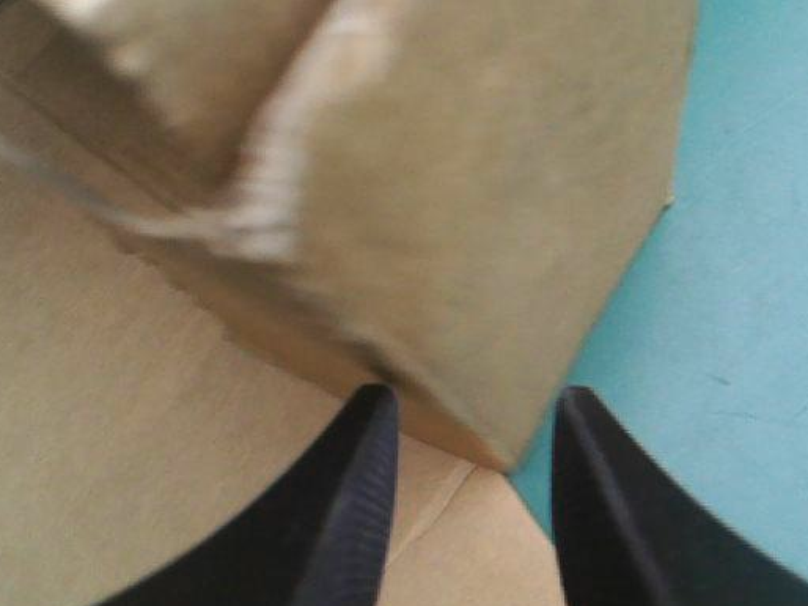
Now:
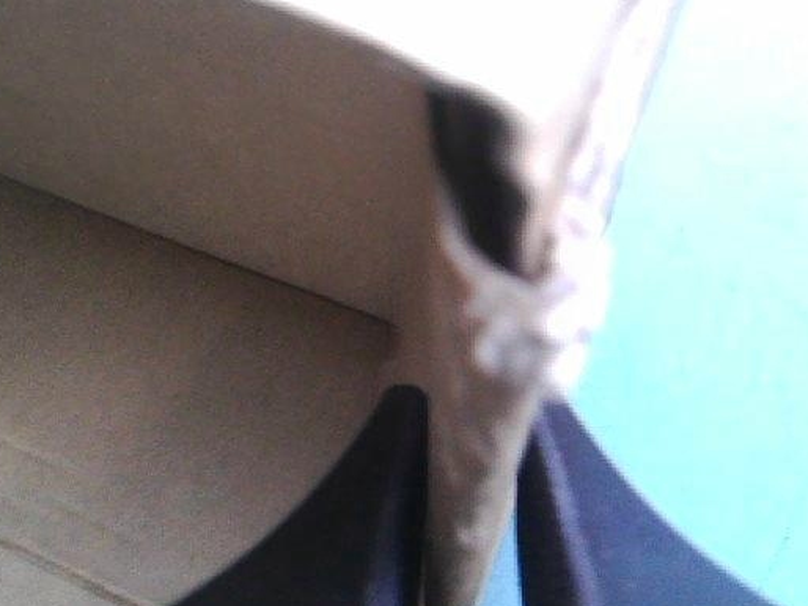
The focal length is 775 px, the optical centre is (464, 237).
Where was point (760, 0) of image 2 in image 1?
out of view
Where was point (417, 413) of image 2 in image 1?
on the gripper
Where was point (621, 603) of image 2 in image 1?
on the gripper
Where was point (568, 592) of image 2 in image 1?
on the gripper
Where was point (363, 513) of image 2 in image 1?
on the gripper
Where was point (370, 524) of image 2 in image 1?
on the gripper
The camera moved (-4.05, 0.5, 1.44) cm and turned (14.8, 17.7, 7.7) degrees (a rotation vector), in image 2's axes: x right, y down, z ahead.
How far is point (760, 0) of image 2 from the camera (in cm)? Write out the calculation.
In image 1: out of view, so can't triangulate
Depth by eye: about 35.7 cm
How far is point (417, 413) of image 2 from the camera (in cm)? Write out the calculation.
In image 1: it moves with the camera, so can't triangulate
Depth by eye: about 10.7 cm
